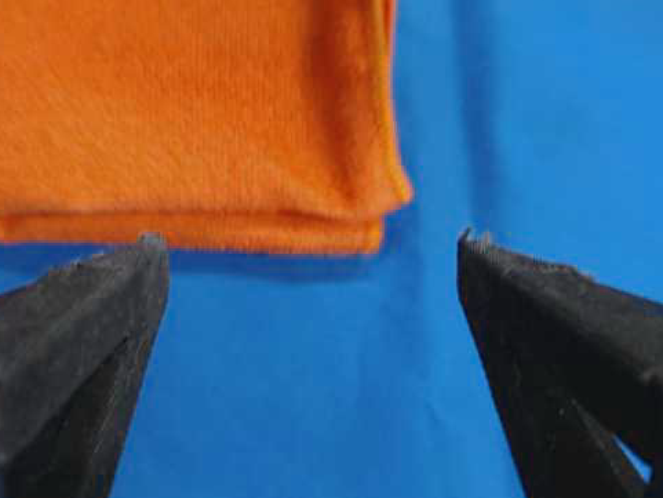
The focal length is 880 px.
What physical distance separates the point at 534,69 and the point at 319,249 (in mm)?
103

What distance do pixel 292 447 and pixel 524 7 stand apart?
17.7 cm

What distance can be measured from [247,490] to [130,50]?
148 millimetres

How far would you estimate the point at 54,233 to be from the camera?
0.278m

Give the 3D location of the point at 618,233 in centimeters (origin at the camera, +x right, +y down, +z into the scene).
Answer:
(9.7, -0.5, 30.5)

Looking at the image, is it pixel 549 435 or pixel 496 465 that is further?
pixel 496 465

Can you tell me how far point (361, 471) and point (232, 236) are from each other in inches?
3.34

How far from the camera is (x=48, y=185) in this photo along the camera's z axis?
0.889ft

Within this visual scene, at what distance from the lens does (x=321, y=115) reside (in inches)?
11.32

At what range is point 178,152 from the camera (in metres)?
0.280

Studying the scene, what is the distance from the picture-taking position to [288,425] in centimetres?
27.8

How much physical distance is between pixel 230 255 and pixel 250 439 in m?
0.059

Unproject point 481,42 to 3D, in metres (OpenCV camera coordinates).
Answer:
(0.054, -0.074, 0.316)

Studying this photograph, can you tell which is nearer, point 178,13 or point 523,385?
point 523,385

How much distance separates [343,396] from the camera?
0.282 metres

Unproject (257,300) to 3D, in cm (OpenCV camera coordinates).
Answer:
(-2.4, 1.7, 28.6)

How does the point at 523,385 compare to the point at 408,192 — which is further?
the point at 408,192

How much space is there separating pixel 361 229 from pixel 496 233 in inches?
1.86

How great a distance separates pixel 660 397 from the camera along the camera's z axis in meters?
0.085

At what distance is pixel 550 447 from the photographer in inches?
5.02

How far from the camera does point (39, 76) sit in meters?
0.284
